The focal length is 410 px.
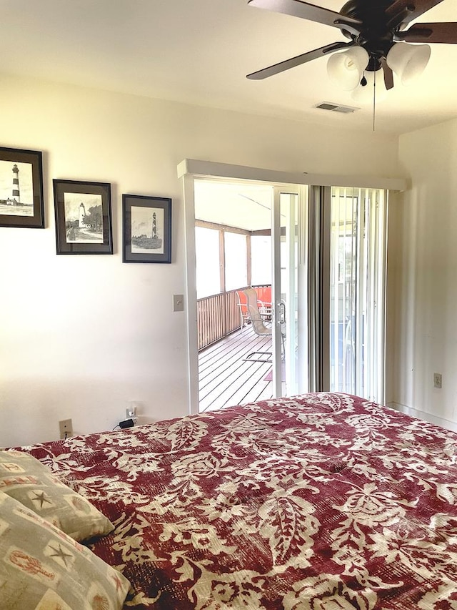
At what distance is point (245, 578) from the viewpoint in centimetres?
96

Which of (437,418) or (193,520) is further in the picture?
(437,418)

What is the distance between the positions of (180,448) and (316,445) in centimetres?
55

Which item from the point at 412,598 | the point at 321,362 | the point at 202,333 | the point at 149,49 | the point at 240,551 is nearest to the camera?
the point at 412,598

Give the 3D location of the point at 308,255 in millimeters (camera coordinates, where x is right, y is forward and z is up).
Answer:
(669, 3447, 414)

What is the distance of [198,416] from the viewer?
200 cm

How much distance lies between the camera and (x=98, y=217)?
2686 millimetres

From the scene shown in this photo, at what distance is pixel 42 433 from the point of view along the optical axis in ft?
8.50

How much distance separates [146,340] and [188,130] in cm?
152

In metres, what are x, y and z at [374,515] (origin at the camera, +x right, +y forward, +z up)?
(0.42, 1.19, -0.61)

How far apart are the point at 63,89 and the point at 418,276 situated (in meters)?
3.15

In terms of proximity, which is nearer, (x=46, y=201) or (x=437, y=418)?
(x=46, y=201)

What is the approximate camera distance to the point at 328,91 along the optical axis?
277 cm

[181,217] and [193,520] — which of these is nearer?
[193,520]

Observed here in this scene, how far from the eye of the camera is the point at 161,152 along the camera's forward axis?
2.86 metres

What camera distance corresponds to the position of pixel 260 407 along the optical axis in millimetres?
2119

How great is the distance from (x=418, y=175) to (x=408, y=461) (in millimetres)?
2950

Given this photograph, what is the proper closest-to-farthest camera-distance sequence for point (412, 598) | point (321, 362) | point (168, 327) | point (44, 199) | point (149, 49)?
point (412, 598) < point (149, 49) < point (44, 199) < point (168, 327) < point (321, 362)

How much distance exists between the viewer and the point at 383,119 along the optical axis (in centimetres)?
336

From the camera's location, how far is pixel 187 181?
9.58ft

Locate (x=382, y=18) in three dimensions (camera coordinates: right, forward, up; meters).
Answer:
(0.52, 1.39, 0.97)

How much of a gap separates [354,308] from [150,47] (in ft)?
8.57

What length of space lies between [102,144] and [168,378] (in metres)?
1.66
